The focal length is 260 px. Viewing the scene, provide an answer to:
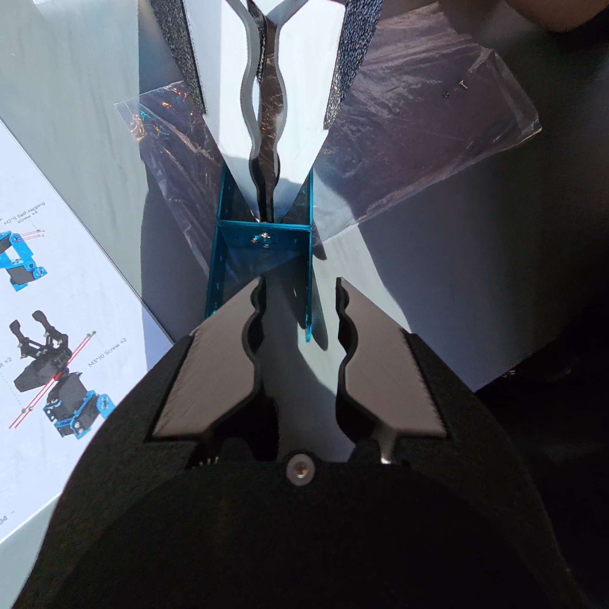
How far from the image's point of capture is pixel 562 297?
0.178m

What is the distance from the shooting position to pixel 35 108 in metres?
0.187

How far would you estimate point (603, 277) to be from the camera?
0.184m

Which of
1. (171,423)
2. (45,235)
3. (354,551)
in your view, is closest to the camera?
(354,551)

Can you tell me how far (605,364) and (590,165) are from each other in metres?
0.173

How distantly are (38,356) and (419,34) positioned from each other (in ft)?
1.288

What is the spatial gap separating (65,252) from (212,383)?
16.0 cm

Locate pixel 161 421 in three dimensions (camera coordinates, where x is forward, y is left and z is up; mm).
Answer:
(64, 36, -29)

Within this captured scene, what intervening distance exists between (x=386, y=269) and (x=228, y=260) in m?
0.106

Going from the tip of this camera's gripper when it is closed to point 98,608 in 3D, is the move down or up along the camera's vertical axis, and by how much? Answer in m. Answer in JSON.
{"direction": "down", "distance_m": 0.058}

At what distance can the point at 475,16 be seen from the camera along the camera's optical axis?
25.2 centimetres

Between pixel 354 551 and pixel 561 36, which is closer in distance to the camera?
pixel 354 551

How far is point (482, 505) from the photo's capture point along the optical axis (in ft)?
0.163

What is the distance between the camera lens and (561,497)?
0.137m

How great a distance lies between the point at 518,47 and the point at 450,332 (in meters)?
0.298

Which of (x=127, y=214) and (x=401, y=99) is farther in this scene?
(x=401, y=99)

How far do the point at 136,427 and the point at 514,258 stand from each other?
0.772 ft

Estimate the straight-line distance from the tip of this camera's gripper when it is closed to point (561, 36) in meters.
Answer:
0.376

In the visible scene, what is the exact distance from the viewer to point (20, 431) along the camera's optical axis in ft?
0.435

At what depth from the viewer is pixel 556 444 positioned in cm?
14.7

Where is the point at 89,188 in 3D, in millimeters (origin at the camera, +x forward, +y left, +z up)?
(173, 146, 79)

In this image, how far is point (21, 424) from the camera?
13.3cm

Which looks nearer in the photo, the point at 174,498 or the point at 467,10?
the point at 174,498

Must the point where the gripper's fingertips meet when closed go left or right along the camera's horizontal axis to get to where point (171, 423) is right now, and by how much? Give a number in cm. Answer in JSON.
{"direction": "left", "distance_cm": 3.3}

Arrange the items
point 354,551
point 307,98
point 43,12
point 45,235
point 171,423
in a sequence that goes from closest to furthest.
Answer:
point 354,551, point 171,423, point 307,98, point 45,235, point 43,12

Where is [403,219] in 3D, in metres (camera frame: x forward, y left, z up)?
(0.186, -0.072, 0.062)

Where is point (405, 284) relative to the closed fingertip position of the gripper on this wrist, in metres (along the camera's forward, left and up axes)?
(0.020, -0.068, -0.001)
